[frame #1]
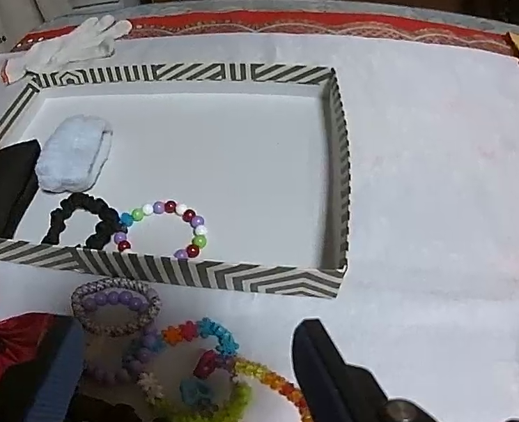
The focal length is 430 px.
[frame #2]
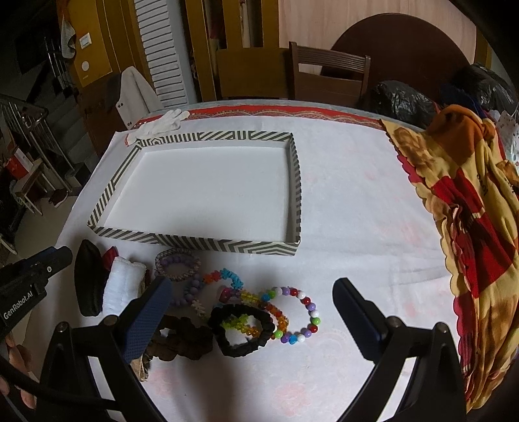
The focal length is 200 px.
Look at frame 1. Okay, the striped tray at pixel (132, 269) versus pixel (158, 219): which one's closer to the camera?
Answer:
The striped tray at pixel (132, 269)
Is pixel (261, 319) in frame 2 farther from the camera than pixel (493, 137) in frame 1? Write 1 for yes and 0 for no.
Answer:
0
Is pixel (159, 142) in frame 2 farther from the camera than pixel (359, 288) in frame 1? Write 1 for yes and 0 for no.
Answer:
1
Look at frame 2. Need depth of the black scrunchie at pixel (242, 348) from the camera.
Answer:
About 17.7 cm
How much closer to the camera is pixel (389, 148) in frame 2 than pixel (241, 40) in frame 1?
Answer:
13.4 cm
